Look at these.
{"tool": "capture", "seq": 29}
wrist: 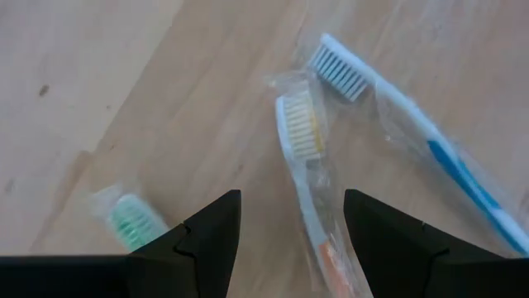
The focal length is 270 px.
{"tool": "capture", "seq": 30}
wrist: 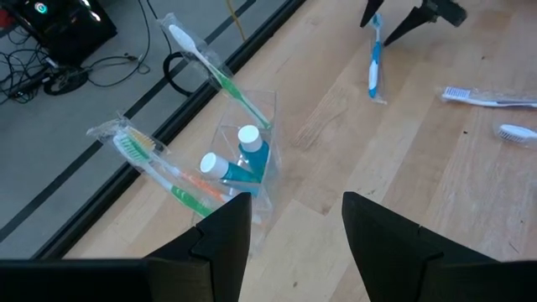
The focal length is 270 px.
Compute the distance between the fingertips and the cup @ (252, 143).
6.9 in.

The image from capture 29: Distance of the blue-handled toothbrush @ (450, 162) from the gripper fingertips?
2.8 in.

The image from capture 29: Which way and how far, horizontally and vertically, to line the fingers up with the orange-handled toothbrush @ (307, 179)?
0.3 in to the right, 0.1 in up.

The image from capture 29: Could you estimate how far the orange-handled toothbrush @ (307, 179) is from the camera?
4.7 in.

